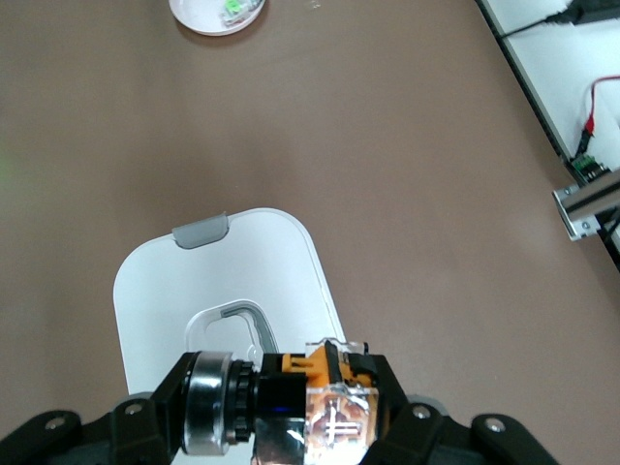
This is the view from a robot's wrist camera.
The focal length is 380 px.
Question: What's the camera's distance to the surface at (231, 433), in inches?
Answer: Estimated at 4.8 in.

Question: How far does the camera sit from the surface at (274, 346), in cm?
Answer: Its depth is about 41.2 cm.

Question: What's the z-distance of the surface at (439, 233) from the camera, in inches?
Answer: Looks like 23.1 in.

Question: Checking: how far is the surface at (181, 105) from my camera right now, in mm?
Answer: Roughly 668 mm from the viewpoint.

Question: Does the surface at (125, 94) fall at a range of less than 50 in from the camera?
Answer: yes

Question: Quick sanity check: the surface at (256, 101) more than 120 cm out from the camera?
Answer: no

